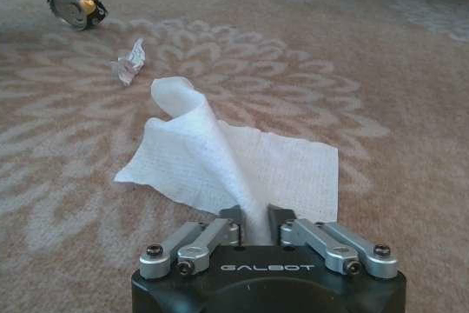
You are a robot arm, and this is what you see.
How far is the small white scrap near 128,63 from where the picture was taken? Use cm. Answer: 37.6 cm.
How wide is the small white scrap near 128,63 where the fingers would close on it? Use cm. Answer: 2.7 cm.
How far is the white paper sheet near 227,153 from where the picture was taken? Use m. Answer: 0.237 m.
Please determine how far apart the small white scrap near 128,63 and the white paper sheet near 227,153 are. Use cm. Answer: 20.2 cm.
